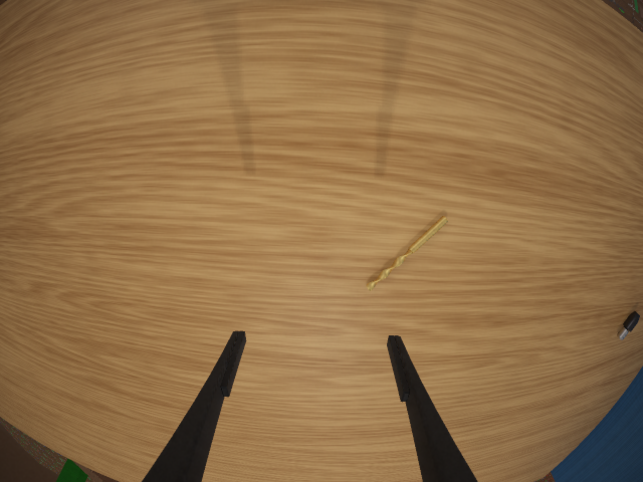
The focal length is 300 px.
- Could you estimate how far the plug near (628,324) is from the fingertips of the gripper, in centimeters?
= 34.0
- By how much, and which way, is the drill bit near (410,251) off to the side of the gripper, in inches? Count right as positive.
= 2.0
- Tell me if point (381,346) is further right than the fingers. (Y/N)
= Y
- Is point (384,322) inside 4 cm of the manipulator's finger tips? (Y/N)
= N
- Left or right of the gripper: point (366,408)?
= right
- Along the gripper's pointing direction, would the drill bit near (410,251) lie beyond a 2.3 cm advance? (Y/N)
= Y
